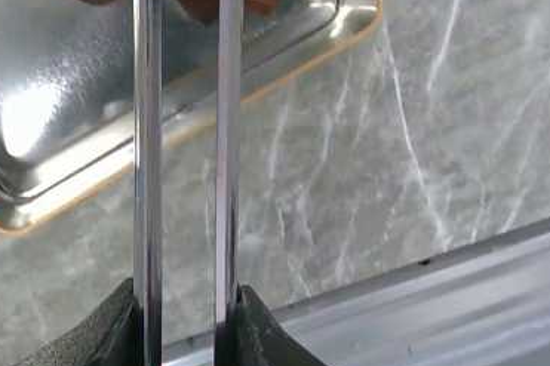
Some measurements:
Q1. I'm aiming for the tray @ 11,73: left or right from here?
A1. left

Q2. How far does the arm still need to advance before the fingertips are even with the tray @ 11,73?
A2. 14.0cm

